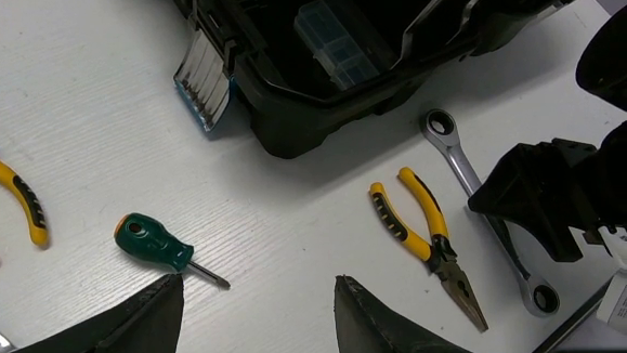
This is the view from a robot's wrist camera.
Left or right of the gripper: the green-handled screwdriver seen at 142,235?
left
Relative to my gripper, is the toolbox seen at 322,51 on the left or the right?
right
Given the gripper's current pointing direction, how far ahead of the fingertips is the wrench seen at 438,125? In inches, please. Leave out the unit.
11.7
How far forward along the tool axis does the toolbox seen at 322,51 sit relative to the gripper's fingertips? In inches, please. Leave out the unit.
13.0
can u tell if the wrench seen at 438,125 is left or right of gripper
right
